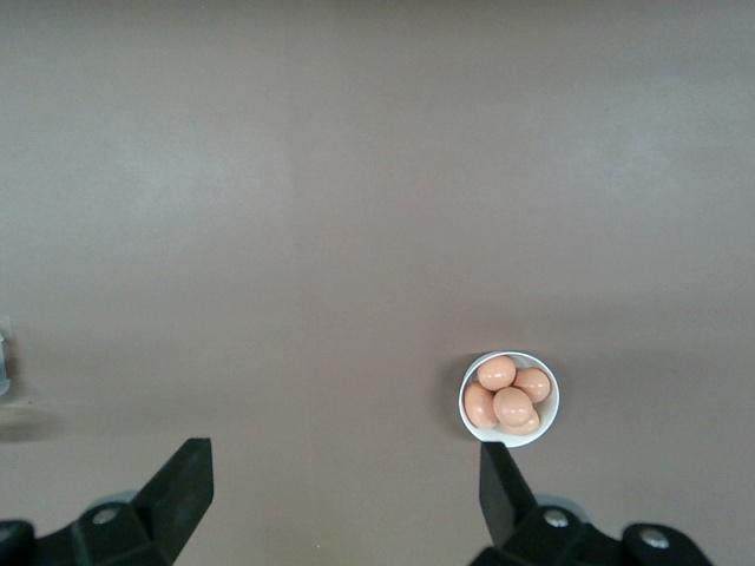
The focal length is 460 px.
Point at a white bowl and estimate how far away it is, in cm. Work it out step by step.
Location: (523, 360)
Edges: (461, 385), (557, 410)
Size in pixels = sqrt((557 - 461)^2 + (410 - 385)^2) = 99 px
Actual size ≈ 11.5 cm
Depth = focal length * actual size / size in pixels = 460 * 11.5 / 99 = 53.4 cm
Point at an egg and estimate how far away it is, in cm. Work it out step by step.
Location: (497, 374)
Edges: (479, 382), (514, 365)
Size in pixels = sqrt((514 - 479)^2 + (382 - 365)^2) = 39 px
Actual size ≈ 4.6 cm
Depth = focal length * actual size / size in pixels = 460 * 4.6 / 39 = 54.3 cm
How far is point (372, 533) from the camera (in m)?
0.611
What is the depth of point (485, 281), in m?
0.563
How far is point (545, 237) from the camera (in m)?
0.554
